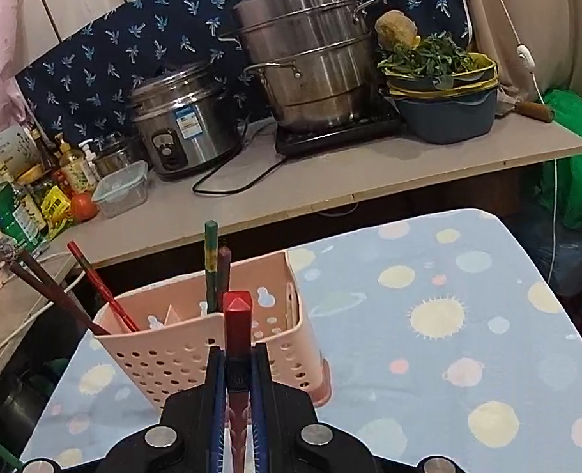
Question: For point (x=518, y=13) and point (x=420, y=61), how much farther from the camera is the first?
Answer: 16.6 centimetres

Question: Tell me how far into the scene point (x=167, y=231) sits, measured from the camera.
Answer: 73.5 centimetres

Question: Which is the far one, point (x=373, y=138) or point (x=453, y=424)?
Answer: point (x=373, y=138)

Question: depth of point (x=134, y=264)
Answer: 79.4 centimetres

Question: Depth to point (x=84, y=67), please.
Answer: 107.2 centimetres

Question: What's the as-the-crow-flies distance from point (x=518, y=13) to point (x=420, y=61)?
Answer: 50.9 centimetres

